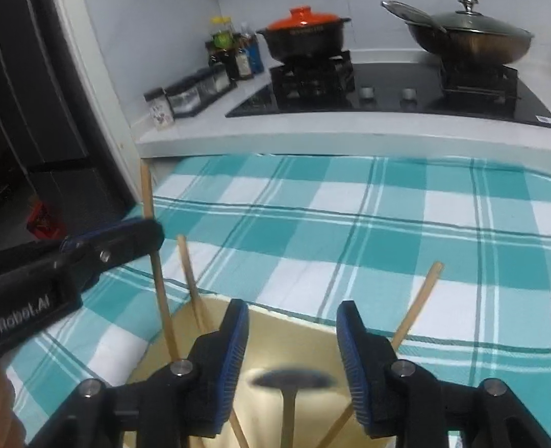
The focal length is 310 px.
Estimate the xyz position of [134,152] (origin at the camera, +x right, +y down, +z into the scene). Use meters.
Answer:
(-0.377, -0.190, 0.762)

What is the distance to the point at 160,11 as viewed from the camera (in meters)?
0.732

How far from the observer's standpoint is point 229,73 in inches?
37.47

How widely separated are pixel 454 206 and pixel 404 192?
0.262ft

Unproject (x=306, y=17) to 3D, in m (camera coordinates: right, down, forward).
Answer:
(0.069, -0.505, 0.645)

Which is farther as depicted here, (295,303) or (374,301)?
(295,303)

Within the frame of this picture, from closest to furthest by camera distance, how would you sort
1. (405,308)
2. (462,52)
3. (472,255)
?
(405,308)
(472,255)
(462,52)

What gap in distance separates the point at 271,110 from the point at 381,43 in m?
0.522

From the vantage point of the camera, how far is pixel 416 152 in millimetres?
483

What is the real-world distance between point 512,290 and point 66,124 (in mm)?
1077

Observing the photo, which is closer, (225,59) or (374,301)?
(374,301)

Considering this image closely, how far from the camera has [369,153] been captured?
52.4 centimetres

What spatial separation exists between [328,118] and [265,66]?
2.026 feet

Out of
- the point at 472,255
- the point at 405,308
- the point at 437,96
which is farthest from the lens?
the point at 437,96

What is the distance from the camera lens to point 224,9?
96.3cm

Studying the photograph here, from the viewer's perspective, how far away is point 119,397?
0.069m

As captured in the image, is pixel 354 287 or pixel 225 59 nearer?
pixel 354 287

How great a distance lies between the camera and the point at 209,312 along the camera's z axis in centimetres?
21.0

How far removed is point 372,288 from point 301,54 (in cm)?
60.8

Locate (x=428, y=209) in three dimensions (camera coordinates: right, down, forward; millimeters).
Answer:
(213, -20, 401)

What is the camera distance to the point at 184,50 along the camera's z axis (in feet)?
2.805

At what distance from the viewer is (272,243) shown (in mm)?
425

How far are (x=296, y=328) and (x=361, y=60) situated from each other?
972 mm
